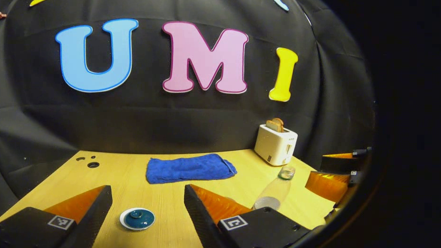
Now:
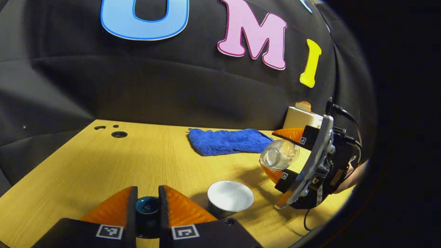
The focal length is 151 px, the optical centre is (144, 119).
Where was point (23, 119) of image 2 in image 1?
[23, 152]
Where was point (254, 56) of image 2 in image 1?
[205, 87]
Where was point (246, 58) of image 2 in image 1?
[196, 91]
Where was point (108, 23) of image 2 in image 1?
[68, 78]
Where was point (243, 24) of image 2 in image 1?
[189, 54]
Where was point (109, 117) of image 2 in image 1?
[90, 149]
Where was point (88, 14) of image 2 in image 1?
[53, 68]
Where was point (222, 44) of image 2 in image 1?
[167, 83]
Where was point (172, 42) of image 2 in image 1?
[122, 89]
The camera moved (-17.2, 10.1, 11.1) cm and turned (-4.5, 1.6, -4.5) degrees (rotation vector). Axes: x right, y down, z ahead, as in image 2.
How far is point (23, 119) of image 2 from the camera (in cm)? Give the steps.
Match in image 1: (23, 152)
Lens distortion: too large to triangulate
Depth ≈ 46.4 cm
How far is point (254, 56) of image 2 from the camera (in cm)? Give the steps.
Match in image 1: (205, 87)
Lens distortion: too large to triangulate
Depth ≈ 39.8 cm
